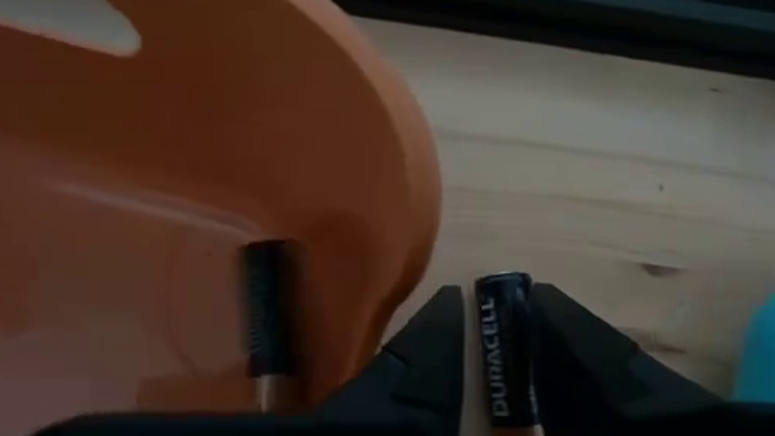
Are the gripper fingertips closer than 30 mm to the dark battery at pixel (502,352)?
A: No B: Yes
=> B: Yes
